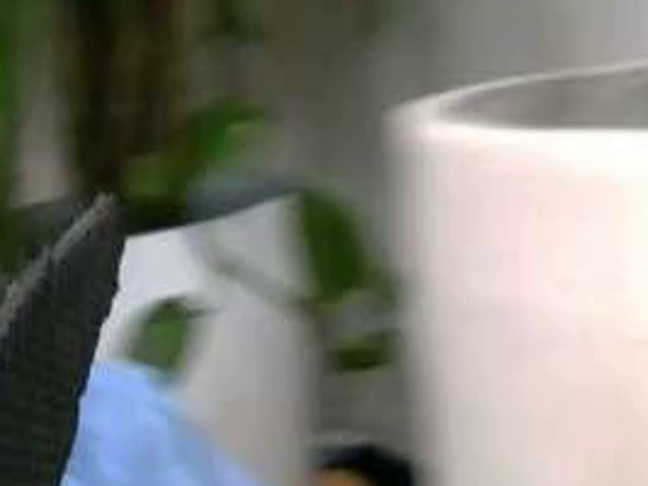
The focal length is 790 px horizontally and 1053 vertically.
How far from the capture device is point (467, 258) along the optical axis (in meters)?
0.272

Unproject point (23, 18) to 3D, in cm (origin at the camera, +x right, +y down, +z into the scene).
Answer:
(-23.5, -13.3, 62.8)

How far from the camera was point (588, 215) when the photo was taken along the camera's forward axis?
22.0cm

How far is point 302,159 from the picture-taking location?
1246 millimetres

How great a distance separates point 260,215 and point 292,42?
0.446 m

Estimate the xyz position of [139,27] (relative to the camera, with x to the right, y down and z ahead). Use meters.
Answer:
(-0.191, -0.169, 0.832)

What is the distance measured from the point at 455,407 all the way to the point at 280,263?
58.6 centimetres

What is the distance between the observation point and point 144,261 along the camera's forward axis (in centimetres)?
76.2

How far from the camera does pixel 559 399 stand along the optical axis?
0.782 feet

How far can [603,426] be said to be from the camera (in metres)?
0.226

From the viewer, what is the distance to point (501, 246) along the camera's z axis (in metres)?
0.253

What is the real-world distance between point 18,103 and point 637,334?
532mm

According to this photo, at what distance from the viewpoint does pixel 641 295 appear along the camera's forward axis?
0.210 m

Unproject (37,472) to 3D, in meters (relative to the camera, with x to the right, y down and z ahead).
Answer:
(-0.034, 0.021, 0.098)

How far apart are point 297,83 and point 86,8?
46.7 centimetres

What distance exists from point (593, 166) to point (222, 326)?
2.066 ft

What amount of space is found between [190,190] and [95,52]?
0.147 metres

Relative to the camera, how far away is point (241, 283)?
82.9 centimetres
